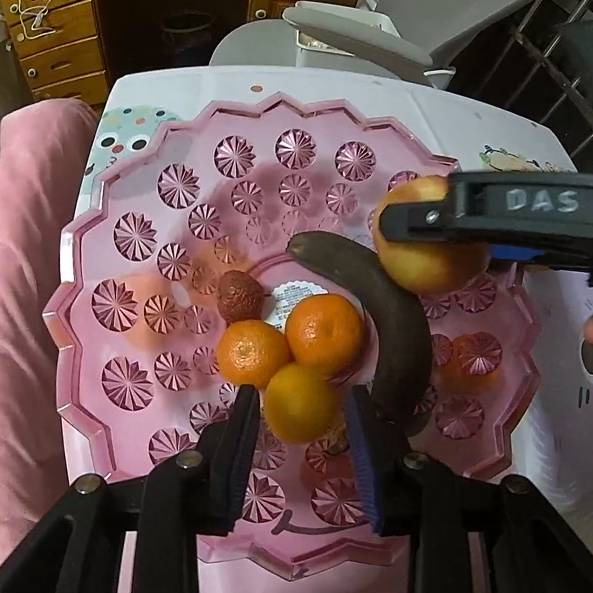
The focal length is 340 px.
Relative to the banana at (377, 316), how far left/right, up/down and forward/back is the orange at (301, 401), using the camera's directions? I need it in centimetres. Roughly is fine. Use signs: + is right and up and forward.
-5, -4, -4

For grasp planning: is the width of the orange at (301, 401) less than 2 centimeters? True or false?
false

